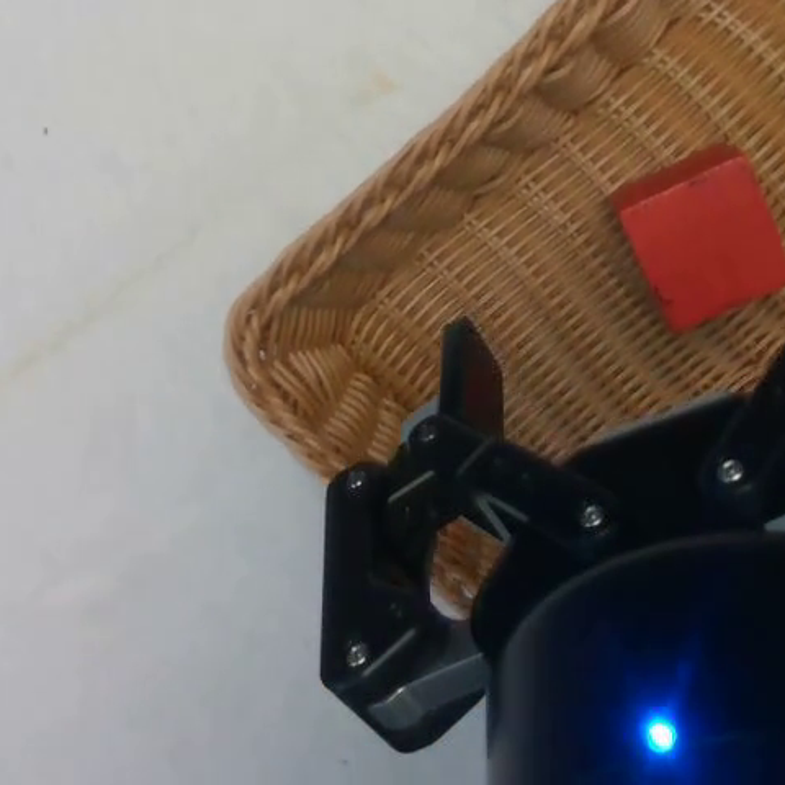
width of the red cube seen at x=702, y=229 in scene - 49mm
